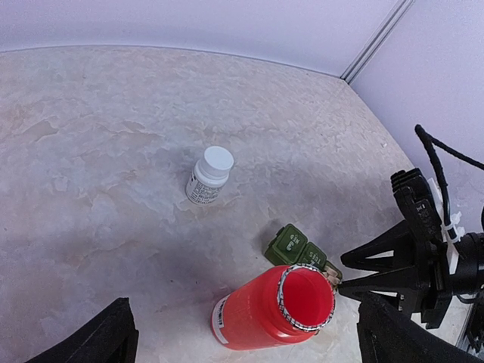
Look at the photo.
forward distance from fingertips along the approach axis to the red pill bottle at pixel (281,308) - 1.0 inches
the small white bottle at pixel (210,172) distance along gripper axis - 6.0 inches
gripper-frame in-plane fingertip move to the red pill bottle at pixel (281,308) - 0.8 inches right, then 1.2 inches down
